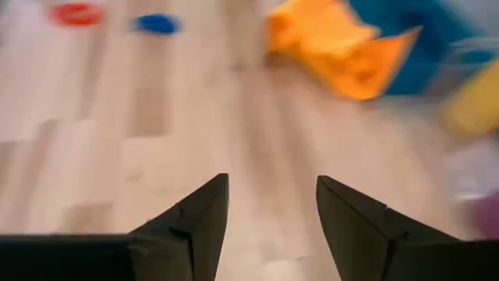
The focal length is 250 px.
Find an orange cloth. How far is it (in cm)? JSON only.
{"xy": [317, 32], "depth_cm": 36.5}
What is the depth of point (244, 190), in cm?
27.3
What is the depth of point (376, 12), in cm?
53.6
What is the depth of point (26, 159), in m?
0.250
